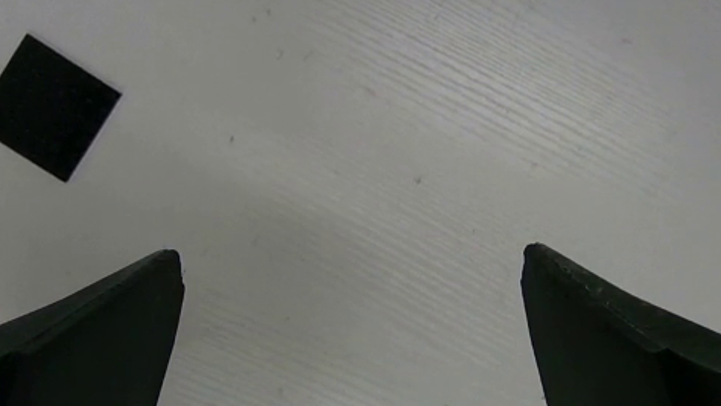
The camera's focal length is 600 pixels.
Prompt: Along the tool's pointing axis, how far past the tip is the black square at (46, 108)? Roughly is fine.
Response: 12 cm

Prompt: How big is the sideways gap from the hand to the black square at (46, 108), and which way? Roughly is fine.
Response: Left: 14 cm

